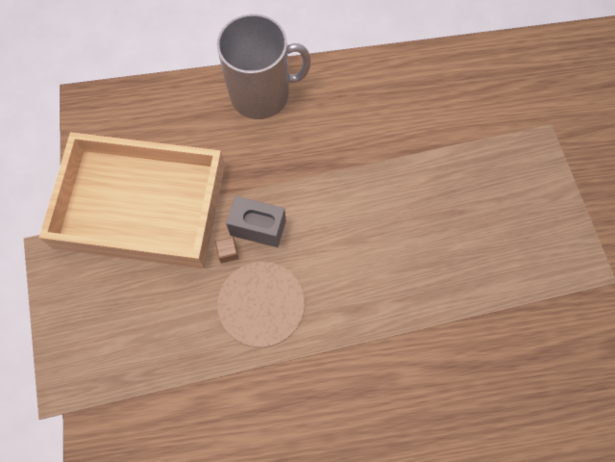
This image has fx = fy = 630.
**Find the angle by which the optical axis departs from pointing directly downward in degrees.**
roughly 20°

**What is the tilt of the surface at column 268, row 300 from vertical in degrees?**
roughly 90°

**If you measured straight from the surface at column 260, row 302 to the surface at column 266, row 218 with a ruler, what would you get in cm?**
roughly 9.7 cm

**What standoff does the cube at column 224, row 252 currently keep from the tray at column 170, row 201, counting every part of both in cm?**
roughly 1.0 cm

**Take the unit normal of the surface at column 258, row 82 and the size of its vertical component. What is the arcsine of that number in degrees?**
roughly 0°

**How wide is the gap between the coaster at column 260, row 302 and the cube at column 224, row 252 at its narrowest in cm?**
roughly 1.0 cm

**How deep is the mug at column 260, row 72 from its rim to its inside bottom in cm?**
roughly 10.4 cm

